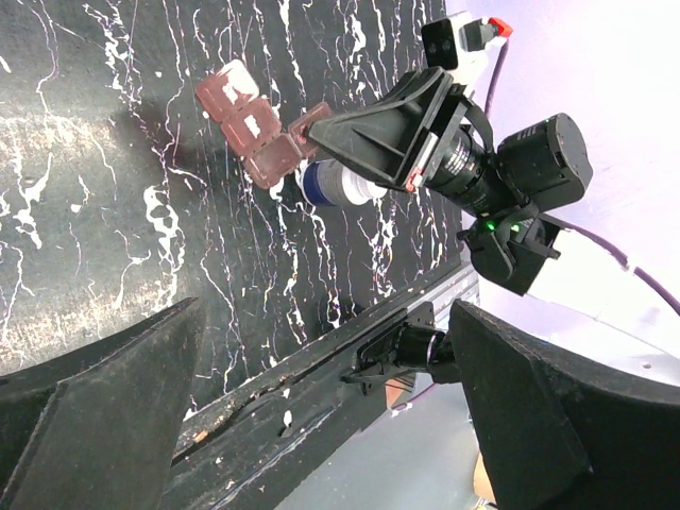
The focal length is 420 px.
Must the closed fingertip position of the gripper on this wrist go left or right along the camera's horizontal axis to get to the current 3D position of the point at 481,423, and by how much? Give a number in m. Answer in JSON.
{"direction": "right", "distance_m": 0.045}

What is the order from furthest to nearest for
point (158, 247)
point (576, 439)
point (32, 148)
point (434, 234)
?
point (434, 234), point (158, 247), point (32, 148), point (576, 439)

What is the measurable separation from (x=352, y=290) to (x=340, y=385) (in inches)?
4.78

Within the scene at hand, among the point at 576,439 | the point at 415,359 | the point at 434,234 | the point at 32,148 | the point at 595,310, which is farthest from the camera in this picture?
the point at 434,234

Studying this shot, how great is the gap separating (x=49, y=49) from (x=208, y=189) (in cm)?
14.7

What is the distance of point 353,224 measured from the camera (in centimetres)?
53.1

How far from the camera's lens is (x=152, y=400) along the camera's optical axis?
10.7 cm

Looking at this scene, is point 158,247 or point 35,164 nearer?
point 35,164

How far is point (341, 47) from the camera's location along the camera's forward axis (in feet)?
1.628

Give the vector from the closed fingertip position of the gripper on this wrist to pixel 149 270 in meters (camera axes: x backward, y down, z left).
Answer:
(-0.185, -0.008, 0.146)

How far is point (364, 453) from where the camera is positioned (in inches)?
22.80

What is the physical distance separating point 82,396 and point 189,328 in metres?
0.057

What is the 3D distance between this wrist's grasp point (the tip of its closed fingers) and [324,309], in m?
0.351

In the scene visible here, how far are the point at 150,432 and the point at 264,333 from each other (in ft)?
1.064

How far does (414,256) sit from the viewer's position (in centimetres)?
65.2

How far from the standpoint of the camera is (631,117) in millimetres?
601

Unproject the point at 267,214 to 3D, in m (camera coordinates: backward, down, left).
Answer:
(-0.424, -0.045, 0.066)

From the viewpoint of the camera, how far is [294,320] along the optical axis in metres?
0.462

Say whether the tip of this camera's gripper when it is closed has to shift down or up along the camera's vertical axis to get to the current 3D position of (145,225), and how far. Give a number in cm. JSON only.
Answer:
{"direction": "up", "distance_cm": 4.4}

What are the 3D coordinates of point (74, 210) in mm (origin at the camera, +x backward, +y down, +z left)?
(-292, -34, 182)

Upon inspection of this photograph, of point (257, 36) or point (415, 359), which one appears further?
point (415, 359)

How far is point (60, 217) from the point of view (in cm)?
28.5

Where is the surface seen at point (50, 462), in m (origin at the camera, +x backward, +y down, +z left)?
(-0.069, 0.034, 0.047)

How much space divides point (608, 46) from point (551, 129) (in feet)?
1.364

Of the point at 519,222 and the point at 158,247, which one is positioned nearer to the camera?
the point at 158,247

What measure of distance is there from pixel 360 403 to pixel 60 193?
43.2 centimetres

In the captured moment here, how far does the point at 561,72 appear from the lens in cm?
63.9
